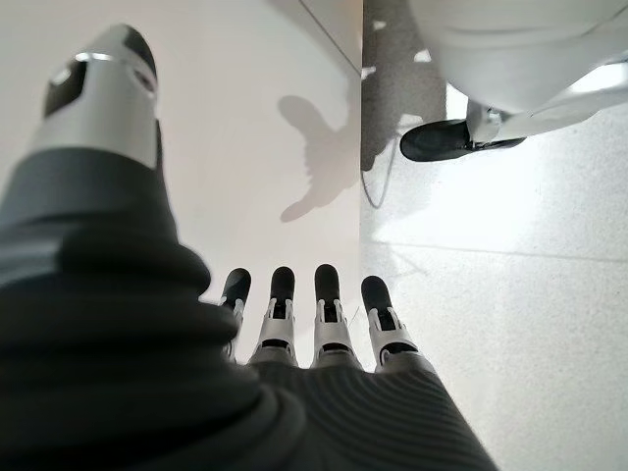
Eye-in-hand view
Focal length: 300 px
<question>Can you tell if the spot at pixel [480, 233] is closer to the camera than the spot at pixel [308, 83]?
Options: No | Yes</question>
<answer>No</answer>
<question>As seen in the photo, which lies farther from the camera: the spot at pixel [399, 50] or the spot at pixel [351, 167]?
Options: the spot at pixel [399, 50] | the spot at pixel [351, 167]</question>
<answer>the spot at pixel [399, 50]</answer>
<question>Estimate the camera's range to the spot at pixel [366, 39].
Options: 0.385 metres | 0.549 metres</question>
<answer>0.549 metres</answer>
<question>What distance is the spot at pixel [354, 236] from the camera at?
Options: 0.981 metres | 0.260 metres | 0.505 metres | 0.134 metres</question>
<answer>0.505 metres</answer>
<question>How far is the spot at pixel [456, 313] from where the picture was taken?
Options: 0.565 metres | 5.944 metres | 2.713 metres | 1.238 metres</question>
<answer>0.565 metres</answer>
